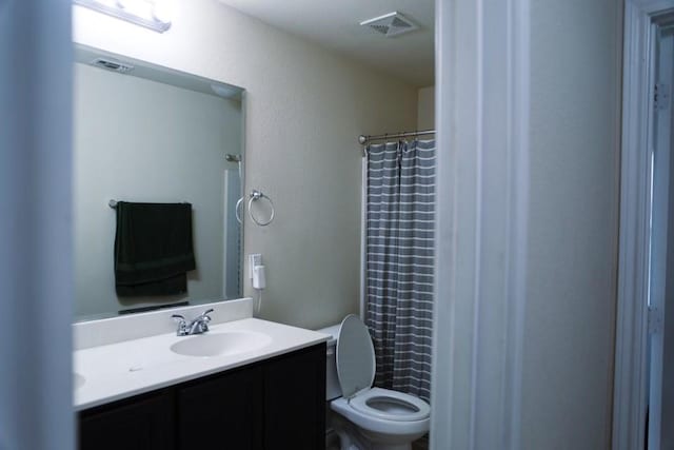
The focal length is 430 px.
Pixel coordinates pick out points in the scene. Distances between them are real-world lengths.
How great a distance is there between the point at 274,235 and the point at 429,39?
149 cm

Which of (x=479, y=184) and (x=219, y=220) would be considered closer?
(x=479, y=184)

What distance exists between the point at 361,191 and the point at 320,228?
1.65 feet

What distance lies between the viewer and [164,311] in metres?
1.96

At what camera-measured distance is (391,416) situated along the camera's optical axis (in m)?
2.14

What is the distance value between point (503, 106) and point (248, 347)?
157 cm

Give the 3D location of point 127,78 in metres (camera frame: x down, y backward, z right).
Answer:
(-0.63, -1.86, -0.90)

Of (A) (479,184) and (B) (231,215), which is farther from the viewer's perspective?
(B) (231,215)

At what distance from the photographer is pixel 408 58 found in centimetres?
291

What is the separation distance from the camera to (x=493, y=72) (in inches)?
29.1

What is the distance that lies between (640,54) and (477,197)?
3.67ft

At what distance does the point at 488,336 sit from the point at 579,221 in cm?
54

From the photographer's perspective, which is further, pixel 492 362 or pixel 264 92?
pixel 264 92

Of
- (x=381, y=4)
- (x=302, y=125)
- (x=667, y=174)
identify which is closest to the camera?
(x=667, y=174)

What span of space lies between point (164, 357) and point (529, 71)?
1.51 meters

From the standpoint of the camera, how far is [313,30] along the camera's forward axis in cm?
248

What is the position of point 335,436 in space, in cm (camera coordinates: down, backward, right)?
(130, -266, -1)

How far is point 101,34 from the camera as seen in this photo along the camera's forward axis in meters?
1.75

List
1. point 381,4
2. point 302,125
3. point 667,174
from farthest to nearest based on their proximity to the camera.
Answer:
1. point 302,125
2. point 381,4
3. point 667,174

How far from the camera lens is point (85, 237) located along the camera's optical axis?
1.73 m

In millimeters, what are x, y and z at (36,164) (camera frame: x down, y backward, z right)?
(-37, -268, -186)

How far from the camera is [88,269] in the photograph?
1.75 metres

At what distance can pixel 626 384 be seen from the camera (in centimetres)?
139
